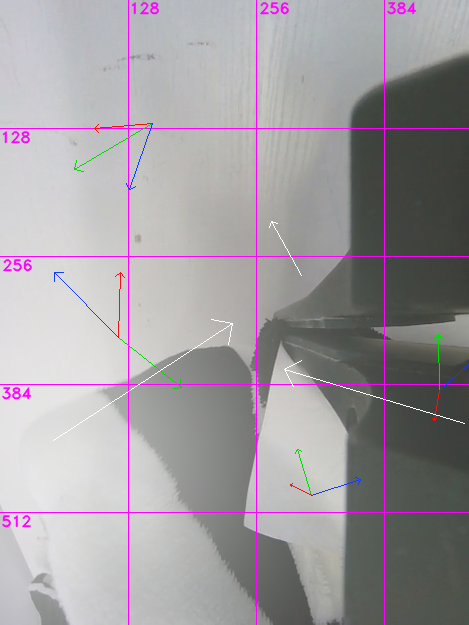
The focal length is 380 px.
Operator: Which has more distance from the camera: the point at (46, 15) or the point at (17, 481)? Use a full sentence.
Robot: Depth comparison of the point at (17, 481) and the point at (46, 15): the farther is the point at (17, 481).
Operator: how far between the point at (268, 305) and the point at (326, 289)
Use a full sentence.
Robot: As the crow flies, the point at (268, 305) to the point at (326, 289) is 18.8 centimeters.
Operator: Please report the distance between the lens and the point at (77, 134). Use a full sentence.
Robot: The depth of the point at (77, 134) is 24.0 centimeters.
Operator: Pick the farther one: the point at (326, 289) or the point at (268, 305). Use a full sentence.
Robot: Checking the point at (326, 289) against the point at (268, 305), the farther from the camera turns out to be the point at (268, 305).
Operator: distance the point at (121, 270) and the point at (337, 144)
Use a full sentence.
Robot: The vector from the point at (121, 270) to the point at (337, 144) has a length of 16.7 centimeters.
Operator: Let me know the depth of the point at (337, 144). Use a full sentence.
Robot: From the viewpoint of this photo, the point at (337, 144) is 22.9 centimeters away.
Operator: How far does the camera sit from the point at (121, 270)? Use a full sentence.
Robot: Measured from the camera, the point at (121, 270) is 28.2 centimeters away.
